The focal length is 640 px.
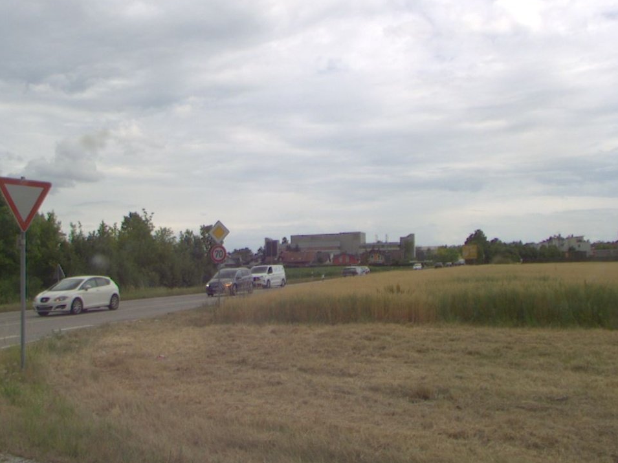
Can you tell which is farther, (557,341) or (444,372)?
(557,341)

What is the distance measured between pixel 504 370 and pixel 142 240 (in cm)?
5059

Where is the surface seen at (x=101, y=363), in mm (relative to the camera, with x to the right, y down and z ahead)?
(-3393, 2076, 10038)

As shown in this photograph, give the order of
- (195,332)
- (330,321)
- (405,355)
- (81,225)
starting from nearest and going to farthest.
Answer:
(405,355), (195,332), (330,321), (81,225)

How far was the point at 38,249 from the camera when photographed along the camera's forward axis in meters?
41.9

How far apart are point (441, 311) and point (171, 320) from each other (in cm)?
765

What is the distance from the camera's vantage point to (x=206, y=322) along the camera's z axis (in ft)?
61.6

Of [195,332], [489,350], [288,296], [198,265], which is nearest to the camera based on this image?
[489,350]

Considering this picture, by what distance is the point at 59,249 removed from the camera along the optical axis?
146 ft

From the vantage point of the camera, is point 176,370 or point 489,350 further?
point 489,350

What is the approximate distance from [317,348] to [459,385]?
3.84 metres

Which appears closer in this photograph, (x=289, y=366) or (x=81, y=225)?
(x=289, y=366)

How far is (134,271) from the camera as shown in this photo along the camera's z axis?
174 ft

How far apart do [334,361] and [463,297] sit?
7503mm

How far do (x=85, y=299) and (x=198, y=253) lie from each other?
141 feet

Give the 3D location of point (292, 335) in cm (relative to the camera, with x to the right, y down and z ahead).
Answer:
(-39, 225, 1418)

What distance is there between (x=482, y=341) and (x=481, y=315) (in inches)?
141

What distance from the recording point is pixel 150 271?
56.2m

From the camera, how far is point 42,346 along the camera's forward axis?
37.2 feet

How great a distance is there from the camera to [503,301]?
16.5 metres

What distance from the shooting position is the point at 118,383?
841cm

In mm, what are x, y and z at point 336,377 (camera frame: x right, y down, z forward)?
(386, 2050, 9246)

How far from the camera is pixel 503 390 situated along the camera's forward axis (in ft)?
26.5
